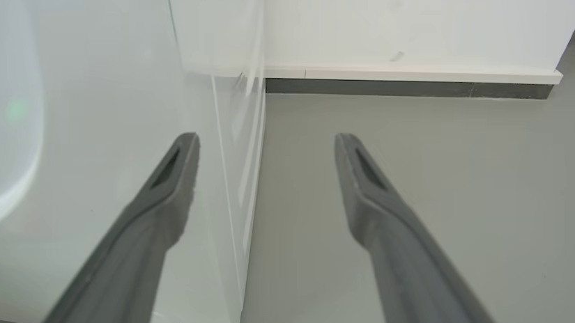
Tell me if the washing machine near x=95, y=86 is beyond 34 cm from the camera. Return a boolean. false
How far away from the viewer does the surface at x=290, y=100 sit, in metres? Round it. 0.85 m
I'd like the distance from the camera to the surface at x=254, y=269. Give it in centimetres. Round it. 54 cm
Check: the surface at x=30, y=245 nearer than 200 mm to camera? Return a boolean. false
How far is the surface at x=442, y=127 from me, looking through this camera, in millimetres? 781 mm
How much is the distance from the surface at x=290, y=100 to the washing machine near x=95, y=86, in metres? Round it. 0.70 m
